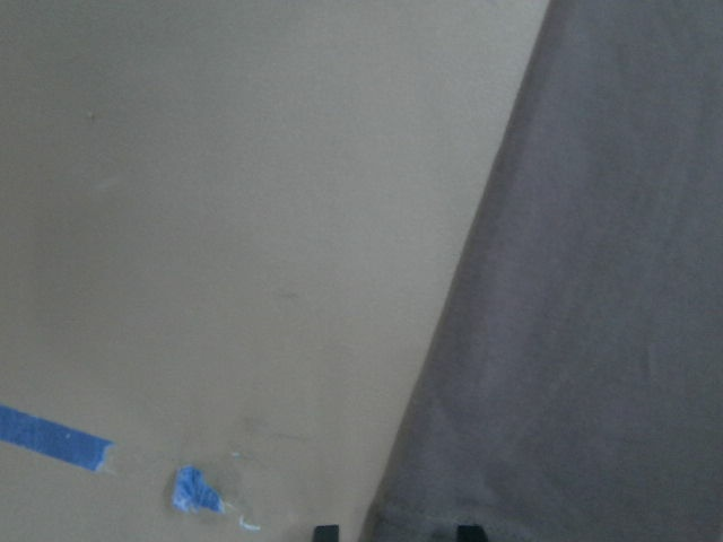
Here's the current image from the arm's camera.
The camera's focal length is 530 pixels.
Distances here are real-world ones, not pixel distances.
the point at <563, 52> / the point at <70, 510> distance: 8.2 inches
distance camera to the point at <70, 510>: 6.3 inches
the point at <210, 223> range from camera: 6.3 inches
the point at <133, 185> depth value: 6.3 inches
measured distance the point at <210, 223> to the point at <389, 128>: 2.4 inches
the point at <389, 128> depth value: 6.4 inches
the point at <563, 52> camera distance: 6.5 inches
